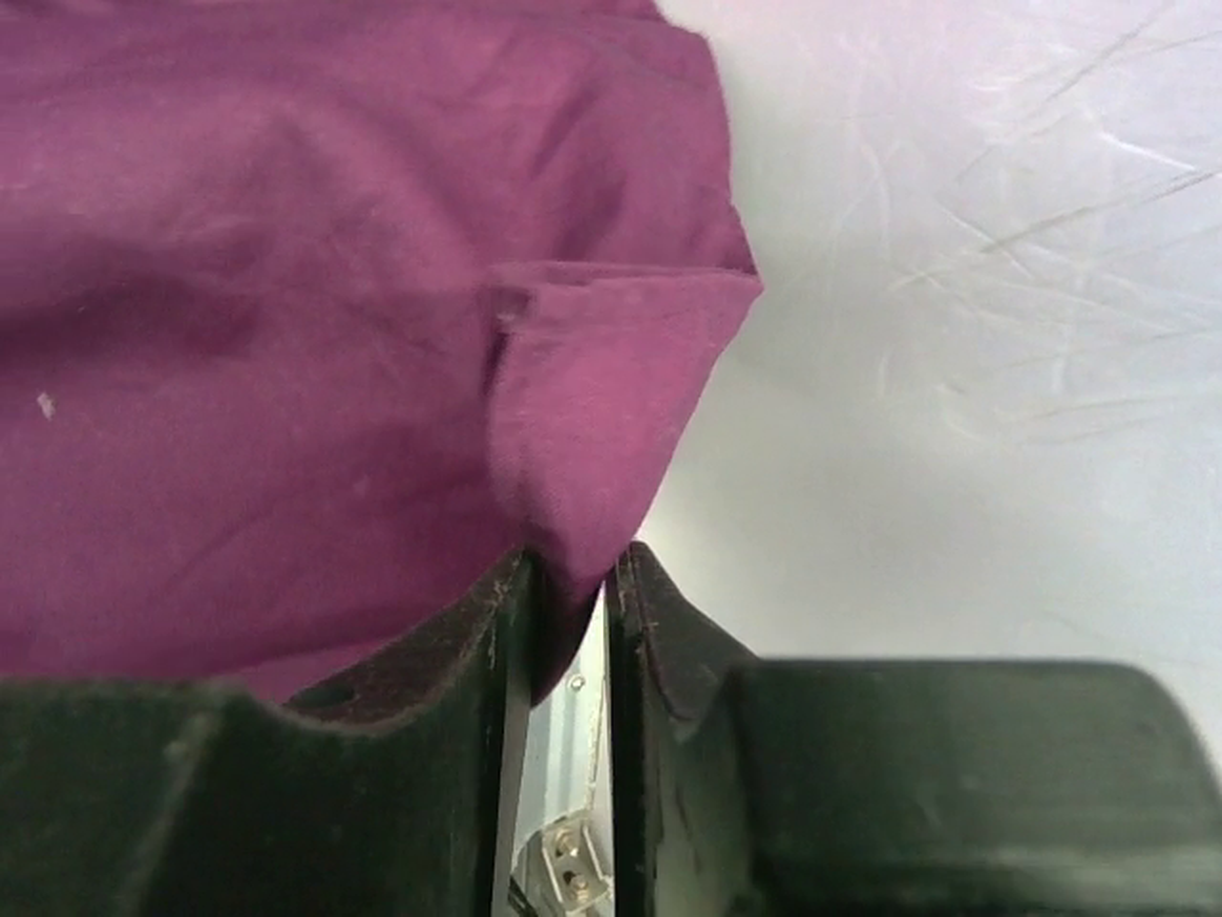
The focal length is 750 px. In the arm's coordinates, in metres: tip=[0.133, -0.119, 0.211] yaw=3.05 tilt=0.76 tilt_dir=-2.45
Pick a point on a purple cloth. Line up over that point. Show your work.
Purple cloth: pixel (379, 285)
Going straight down, the gripper lands at: (571, 550)
Offset right in the image ≈ 0.019 m, after correcting for the viewing angle (in raw pixels, the point is left of the landing spot)
Offset up in the image ≈ 0.032 m
Image right, in the arm's axes = (cos(yaw), sin(yaw)) = (cos(3.05), sin(3.05)) = (-0.996, 0.091)
Image up, in the arm's axes = (-sin(yaw), cos(yaw)) = (-0.091, -0.996)
Move = offset right × image right + offset up × image up = 0.019 × (-0.996, 0.091) + 0.032 × (-0.091, -0.996) = (-0.022, -0.030) m
Goal = tip + move = (0.133, -0.119) + (-0.022, -0.030) = (0.111, -0.149) m
Length of the move = √((-0.022)² + (-0.030)²) = 0.037 m
Lined up to begin with (within 0.02 m)? 0.037 ≥ 0.02, so no
